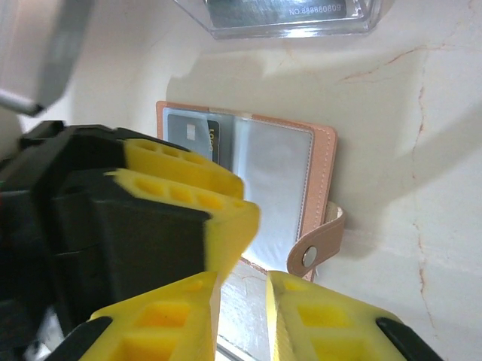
1. Estimate how much forward motion is left before the fingertips draw even with the dark grey credit card near x=228, y=13. Give it in inches. Answer in JSON.
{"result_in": 5.8}
2. I need to point straight at the dark grey credit card near x=228, y=13. How much left/right, how much up/down, in inches? Answer in JSON. Use signs: + is right and down.
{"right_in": -0.4, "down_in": -3.3}
